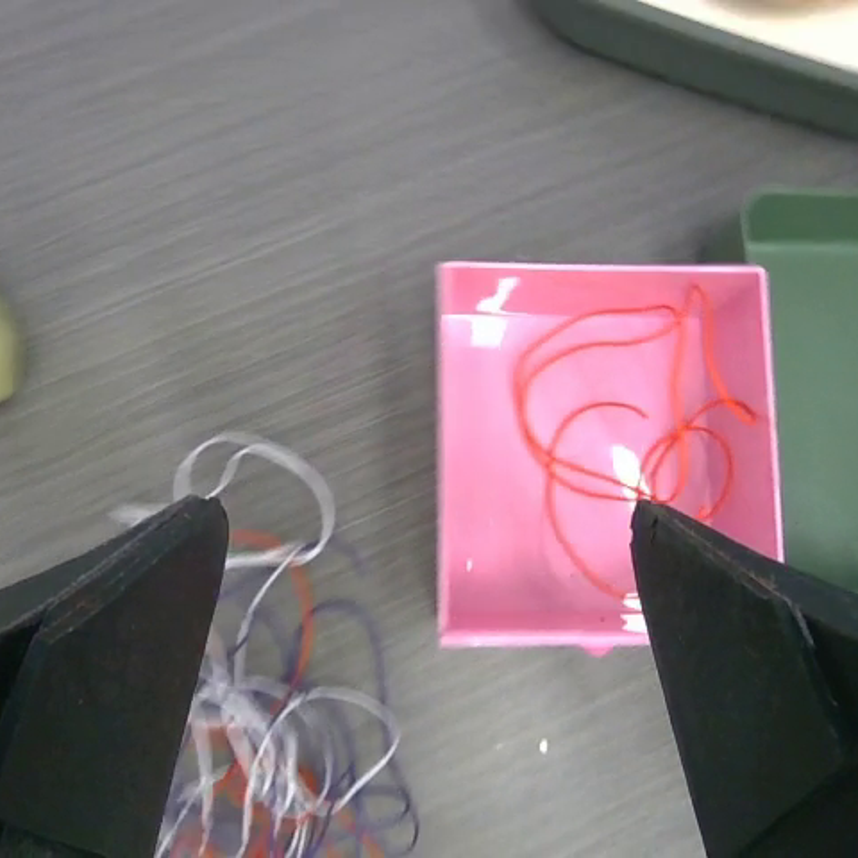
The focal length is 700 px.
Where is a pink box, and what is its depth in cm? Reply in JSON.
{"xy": [515, 588], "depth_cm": 36.2}
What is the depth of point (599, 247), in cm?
39.3
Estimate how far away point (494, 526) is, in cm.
36.6
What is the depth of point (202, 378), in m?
0.376
